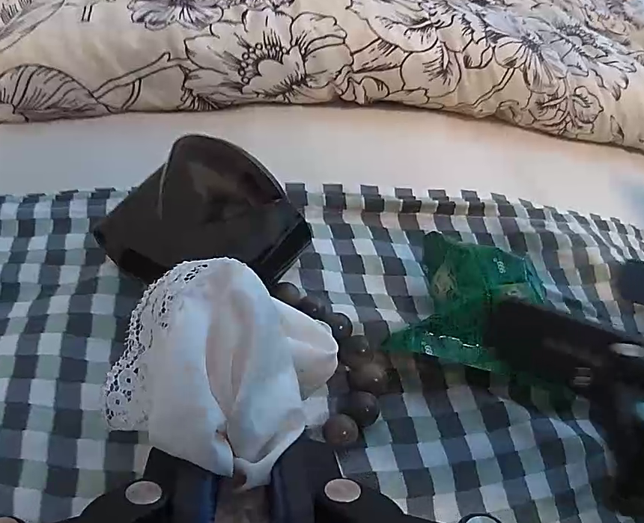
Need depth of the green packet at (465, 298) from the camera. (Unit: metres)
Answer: 0.161 m
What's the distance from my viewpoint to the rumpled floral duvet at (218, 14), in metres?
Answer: 0.275 m
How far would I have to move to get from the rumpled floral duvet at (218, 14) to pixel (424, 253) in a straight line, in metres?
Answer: 0.209 m
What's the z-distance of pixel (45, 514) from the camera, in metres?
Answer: 0.102 m
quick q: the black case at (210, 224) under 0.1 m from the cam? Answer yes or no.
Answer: no
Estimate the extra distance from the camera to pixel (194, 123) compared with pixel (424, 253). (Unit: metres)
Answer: 0.078 m
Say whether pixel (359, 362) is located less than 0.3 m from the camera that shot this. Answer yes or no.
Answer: yes
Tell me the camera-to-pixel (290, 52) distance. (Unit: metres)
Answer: 0.281 m
